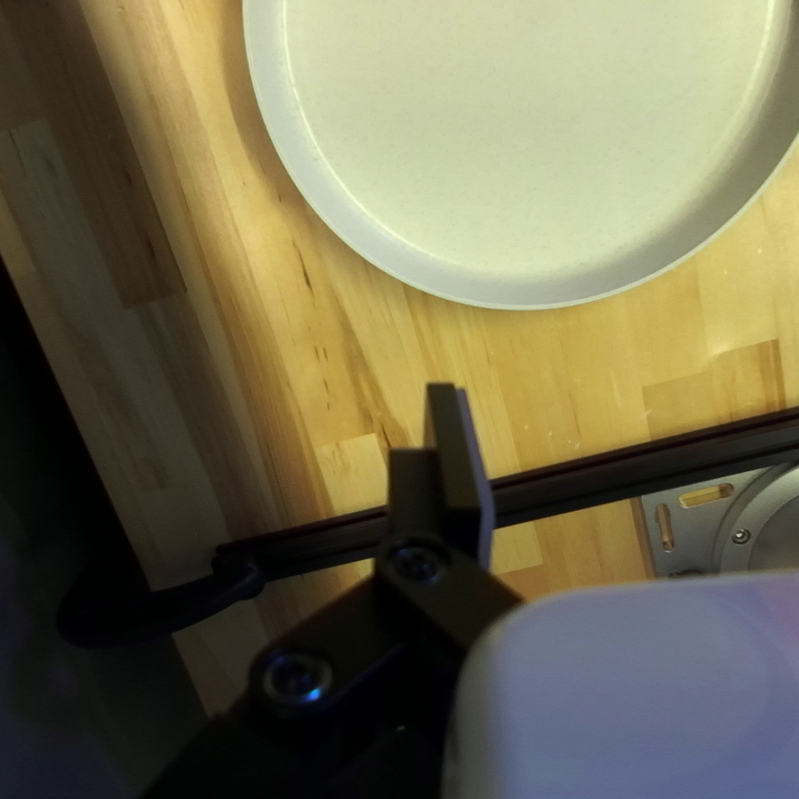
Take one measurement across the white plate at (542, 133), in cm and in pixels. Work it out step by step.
True size ~ 22.5 cm
Edge pixels: (279, 154), (786, 154)
Size in the image = 786 - 279 = 507 px
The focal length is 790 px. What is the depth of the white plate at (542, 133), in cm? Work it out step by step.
Depth = focal length * true size / size in the image = 790 * 22.5 / 507 = 35.1 cm
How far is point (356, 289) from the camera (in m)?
0.39
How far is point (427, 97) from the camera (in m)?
0.36
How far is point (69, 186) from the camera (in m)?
0.38
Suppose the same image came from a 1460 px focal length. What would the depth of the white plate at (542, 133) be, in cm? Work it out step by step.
Depth = focal length * true size / size in the image = 1460 * 22.5 / 507 = 64.8 cm
